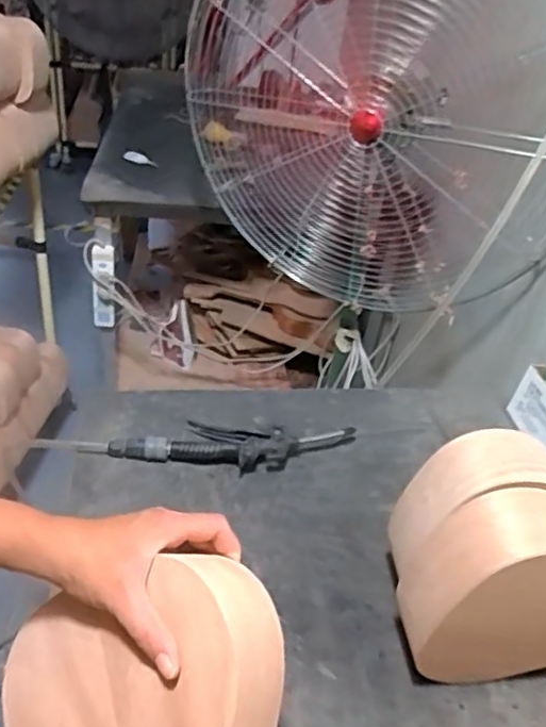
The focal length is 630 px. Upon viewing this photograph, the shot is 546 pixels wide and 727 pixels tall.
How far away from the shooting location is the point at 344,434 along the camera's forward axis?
86.1 cm

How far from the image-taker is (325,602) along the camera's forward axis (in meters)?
0.678

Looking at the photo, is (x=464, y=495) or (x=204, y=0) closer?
(x=464, y=495)

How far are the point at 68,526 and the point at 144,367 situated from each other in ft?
5.406

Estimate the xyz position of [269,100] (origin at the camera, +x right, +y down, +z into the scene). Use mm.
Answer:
(-6, -487, 1187)

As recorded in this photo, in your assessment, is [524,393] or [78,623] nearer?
[78,623]

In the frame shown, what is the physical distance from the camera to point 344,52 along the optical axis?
105.8 cm

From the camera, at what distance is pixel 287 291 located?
2016mm

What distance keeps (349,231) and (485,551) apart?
0.846m

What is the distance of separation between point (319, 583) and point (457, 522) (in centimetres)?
20.6

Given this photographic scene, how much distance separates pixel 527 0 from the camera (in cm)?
95.0

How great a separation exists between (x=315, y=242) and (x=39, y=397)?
878 mm

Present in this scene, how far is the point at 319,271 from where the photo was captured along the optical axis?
52.89 inches

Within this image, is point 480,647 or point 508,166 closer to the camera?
point 480,647

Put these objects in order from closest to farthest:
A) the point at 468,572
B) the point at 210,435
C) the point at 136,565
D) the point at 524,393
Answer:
the point at 136,565
the point at 468,572
the point at 210,435
the point at 524,393

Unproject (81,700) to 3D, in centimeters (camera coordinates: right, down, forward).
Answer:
(-13.7, 24.1, 44.7)

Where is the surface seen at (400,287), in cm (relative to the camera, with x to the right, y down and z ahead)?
(25.0, -14.7, 124.8)

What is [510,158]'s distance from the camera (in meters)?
1.022

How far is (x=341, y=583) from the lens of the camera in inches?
27.49

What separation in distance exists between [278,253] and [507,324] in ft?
1.625

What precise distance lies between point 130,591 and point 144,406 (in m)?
0.479

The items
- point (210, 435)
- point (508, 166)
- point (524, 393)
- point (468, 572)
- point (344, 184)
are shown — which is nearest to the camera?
point (468, 572)

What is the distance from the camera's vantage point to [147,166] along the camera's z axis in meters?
1.693
